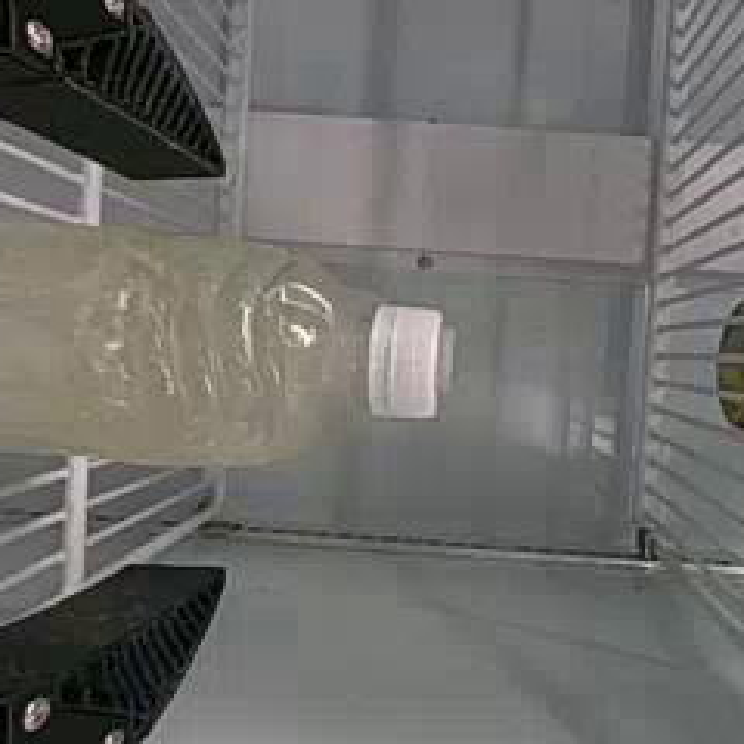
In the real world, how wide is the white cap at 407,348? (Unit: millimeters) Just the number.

18

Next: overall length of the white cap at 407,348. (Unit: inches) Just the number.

1.1

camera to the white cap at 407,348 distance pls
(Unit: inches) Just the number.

6.8

